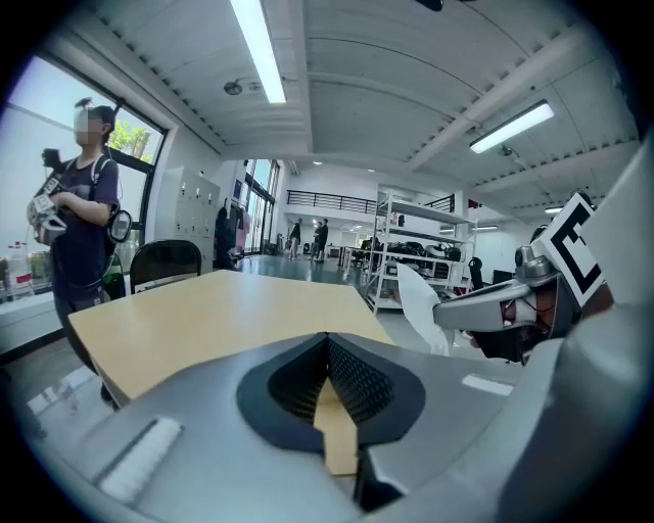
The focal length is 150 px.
- measured depth of the surface at (198, 211): 175 cm
- proximity winner the surface at (363, 157) vs the surface at (292, 219): the surface at (363, 157)
- depth at the surface at (263, 229): 478 cm
- Distance (the surface at (219, 212), the surface at (198, 211)): 98 cm
- range to the surface at (219, 212): 264 cm
